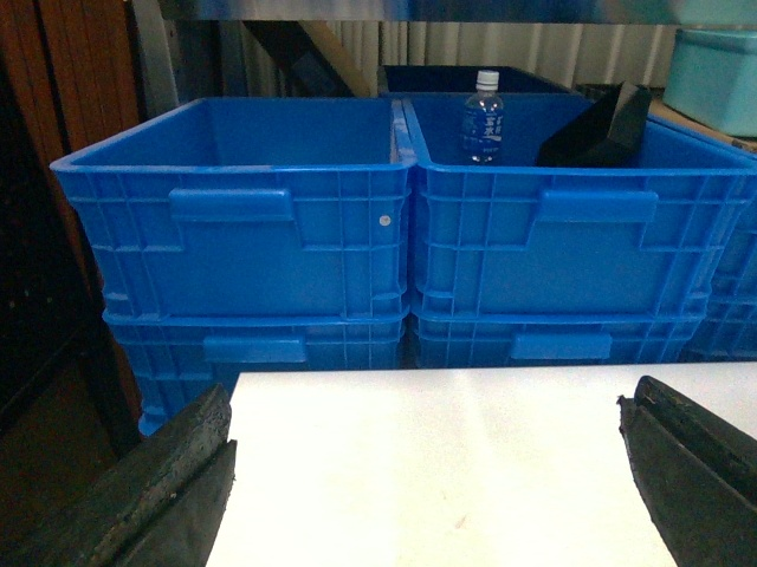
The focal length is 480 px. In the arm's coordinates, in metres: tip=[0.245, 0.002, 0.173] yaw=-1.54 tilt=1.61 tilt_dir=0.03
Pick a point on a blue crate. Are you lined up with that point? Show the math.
Blue crate: at (232, 207)
Spot straight below the gripper: below the image
Error right in the image ≈ -0.140 m
Error up in the image ≈ 0.309 m
Image right, in the arm's axes = (cos(yaw), sin(yaw)) = (cos(-1.54), sin(-1.54)) = (0.031, -1.000)
Image up, in the arm's axes = (-sin(yaw), cos(yaw)) = (1.000, 0.031)
Move = error right · image right + error up · image up = -0.140 · (0.031, -1.000) + 0.309 · (1.000, 0.031) = (0.305, 0.150) m
Target = tip + move = (0.245, 0.002) + (0.305, 0.150) = (0.550, 0.152) m
Distance to move = √(0.305² + 0.150²) = 0.340 m
Lined up (within 0.02 m)? 0.340 ≥ 0.02, so no
